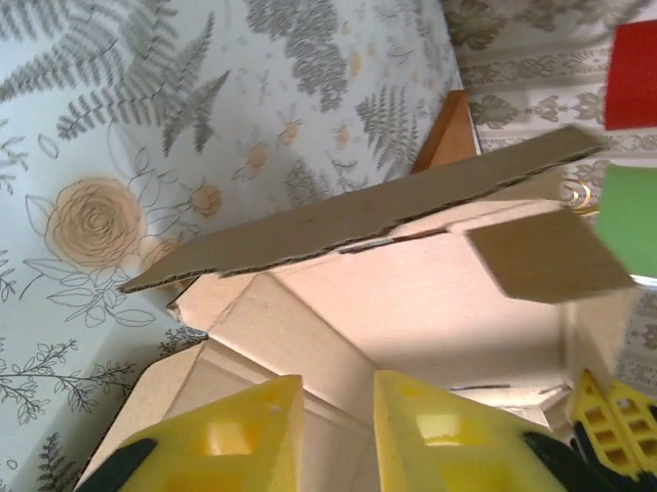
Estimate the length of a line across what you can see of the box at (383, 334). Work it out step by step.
Physical span ≈ 21.7 cm
Edges: (175, 397), (619, 263)
Span in the image = √((619 − 175)² + (397 − 263)²) = 464 px
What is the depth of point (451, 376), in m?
0.363
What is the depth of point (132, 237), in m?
0.186
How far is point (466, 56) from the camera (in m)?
0.495
